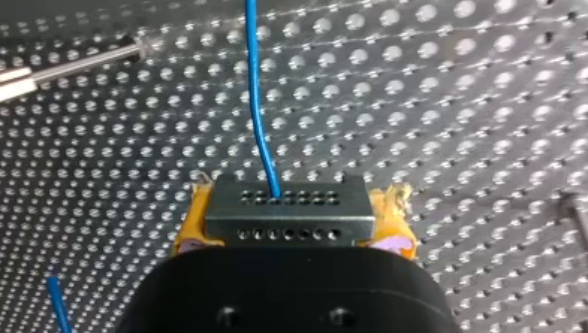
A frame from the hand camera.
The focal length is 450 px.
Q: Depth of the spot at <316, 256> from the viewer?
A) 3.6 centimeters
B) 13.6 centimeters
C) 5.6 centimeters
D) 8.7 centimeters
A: D
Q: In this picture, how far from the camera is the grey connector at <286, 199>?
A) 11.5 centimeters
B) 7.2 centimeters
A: A
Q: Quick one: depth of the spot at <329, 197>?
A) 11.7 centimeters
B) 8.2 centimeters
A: A
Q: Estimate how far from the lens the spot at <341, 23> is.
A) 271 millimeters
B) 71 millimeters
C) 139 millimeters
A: A
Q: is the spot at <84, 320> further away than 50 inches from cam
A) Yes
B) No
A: B
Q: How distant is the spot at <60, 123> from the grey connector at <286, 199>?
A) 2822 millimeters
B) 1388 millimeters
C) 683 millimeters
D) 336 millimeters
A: D
